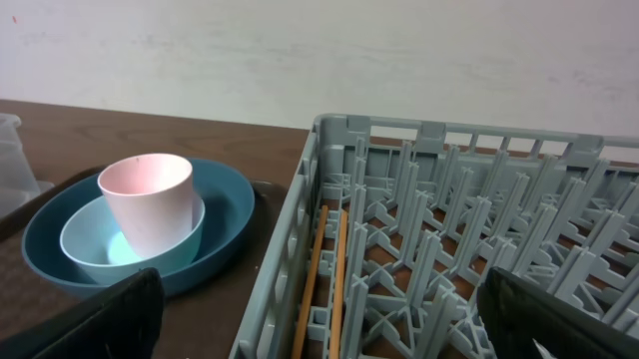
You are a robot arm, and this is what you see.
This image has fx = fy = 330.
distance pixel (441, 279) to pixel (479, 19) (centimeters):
41.3
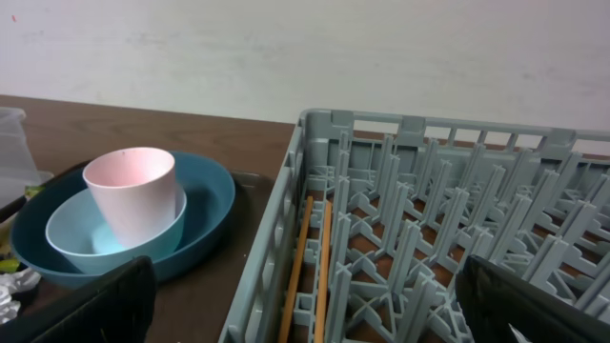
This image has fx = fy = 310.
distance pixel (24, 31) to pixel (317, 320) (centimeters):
79.3
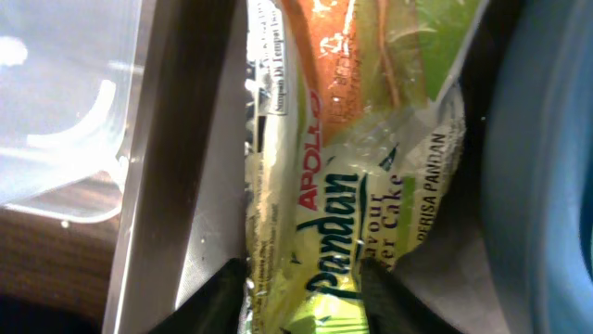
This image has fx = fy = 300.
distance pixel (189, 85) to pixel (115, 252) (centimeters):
6.2
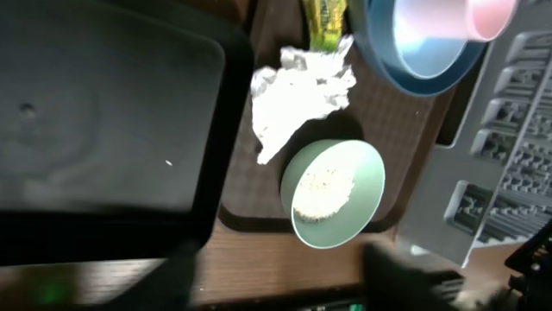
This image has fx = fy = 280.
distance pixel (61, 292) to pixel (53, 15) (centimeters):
21.1
